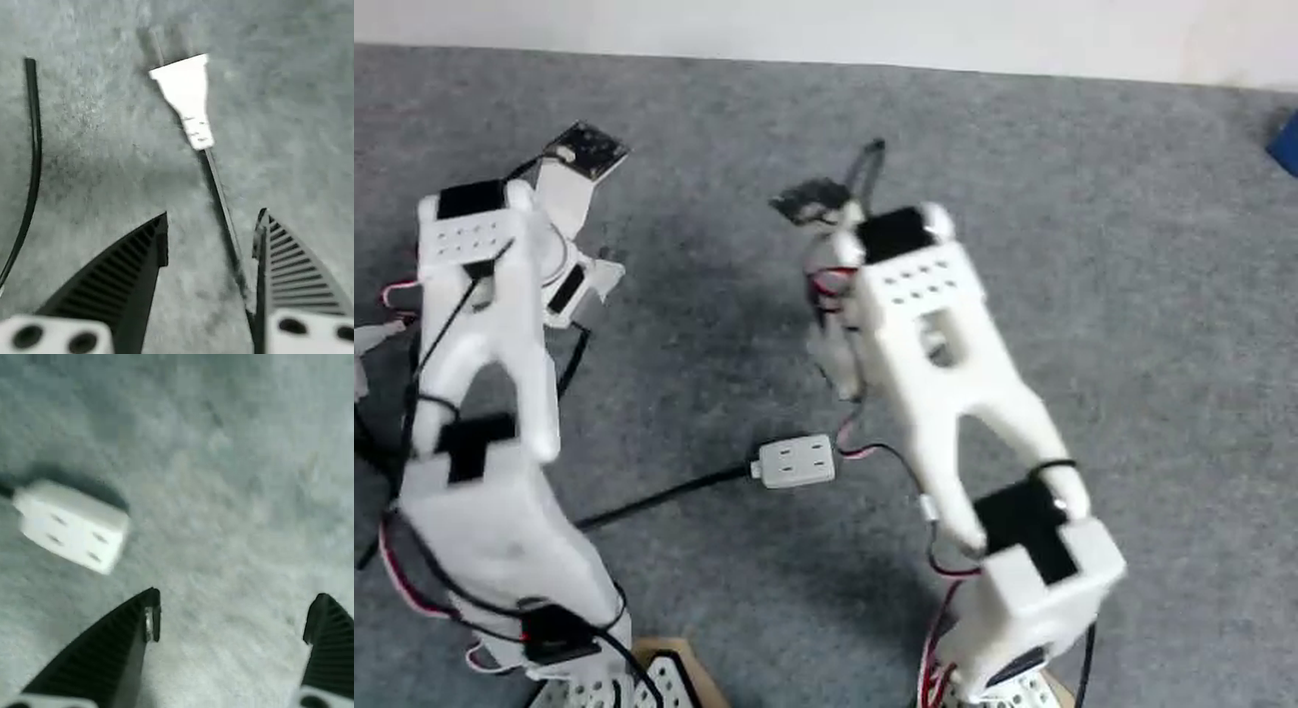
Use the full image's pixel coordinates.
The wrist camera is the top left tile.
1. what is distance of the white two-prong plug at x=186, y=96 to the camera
14 centimeters
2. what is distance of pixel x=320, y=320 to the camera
7 centimeters
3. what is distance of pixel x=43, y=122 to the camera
16 centimeters
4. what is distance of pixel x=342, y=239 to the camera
15 centimeters
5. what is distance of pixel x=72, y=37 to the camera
15 centimeters
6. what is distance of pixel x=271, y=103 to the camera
14 centimeters
